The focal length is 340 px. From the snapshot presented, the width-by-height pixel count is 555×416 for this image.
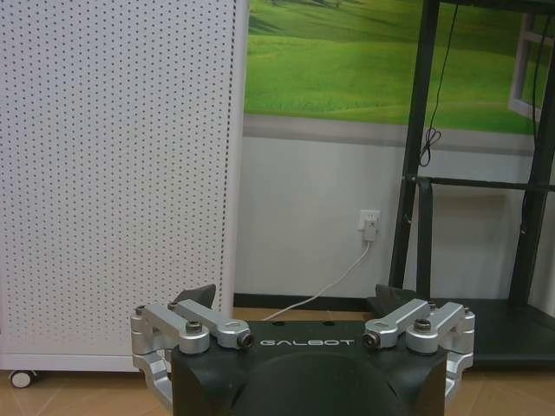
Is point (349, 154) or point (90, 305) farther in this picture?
point (349, 154)

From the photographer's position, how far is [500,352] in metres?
1.030

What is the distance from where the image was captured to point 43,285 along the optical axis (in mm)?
808

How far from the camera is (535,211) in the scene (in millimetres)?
1293

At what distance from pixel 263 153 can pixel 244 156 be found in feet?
0.244

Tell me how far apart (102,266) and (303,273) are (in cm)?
79.7

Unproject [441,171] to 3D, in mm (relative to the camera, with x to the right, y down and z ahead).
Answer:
(650, -163, 1368)

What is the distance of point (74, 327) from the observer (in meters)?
0.830

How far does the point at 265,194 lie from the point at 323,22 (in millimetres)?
669

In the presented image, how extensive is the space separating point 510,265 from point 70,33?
1.726m

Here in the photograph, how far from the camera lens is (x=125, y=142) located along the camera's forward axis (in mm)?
770

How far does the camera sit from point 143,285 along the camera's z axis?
0.826 meters

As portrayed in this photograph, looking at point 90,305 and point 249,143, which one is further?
point 249,143

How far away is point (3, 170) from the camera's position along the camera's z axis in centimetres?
75.9

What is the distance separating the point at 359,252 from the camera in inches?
55.16

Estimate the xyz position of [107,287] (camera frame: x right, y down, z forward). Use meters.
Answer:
(-0.417, 0.184, 0.820)

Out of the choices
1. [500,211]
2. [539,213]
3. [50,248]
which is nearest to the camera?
[50,248]

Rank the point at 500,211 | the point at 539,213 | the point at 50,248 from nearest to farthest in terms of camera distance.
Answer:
the point at 50,248, the point at 539,213, the point at 500,211

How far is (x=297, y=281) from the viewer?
4.610 ft

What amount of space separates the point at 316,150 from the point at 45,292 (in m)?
0.971

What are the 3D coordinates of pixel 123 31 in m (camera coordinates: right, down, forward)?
(-0.340, -0.390, 0.733)

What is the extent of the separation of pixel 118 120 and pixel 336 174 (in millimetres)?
829
